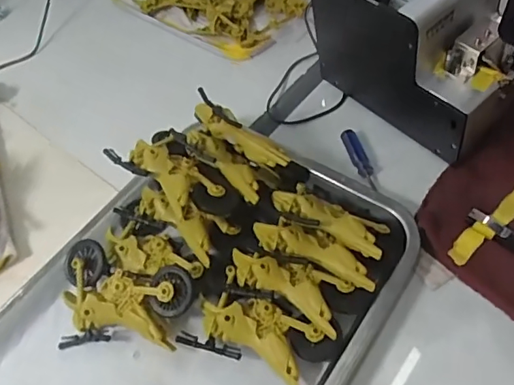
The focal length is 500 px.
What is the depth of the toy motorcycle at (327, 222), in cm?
41.9
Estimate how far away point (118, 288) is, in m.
0.383
